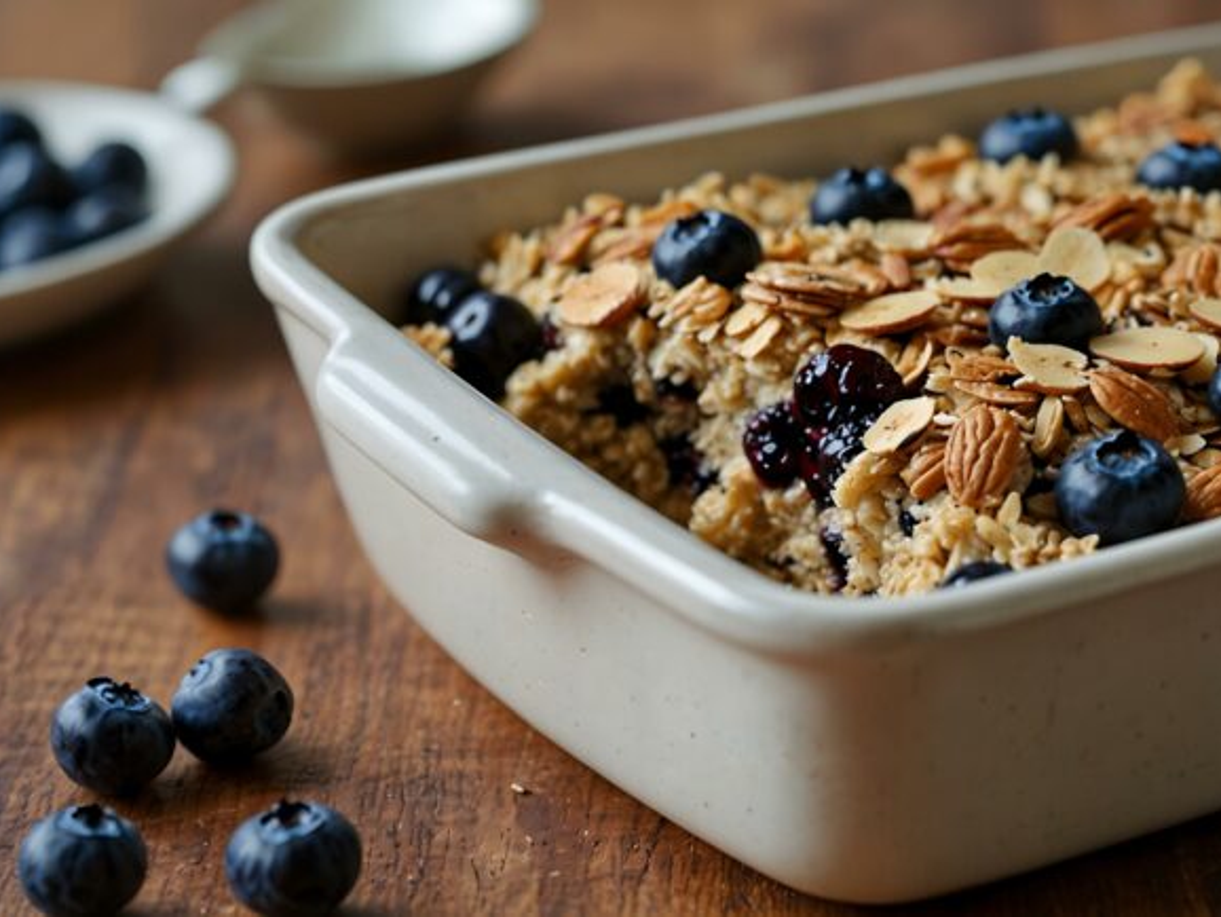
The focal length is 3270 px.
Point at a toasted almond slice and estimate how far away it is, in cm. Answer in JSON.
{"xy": [1150, 347], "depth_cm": 44.9}
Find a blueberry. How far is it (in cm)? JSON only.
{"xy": [1120, 489], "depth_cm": 41.2}
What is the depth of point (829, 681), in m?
0.384
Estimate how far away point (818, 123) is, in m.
0.544
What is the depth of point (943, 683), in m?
0.385
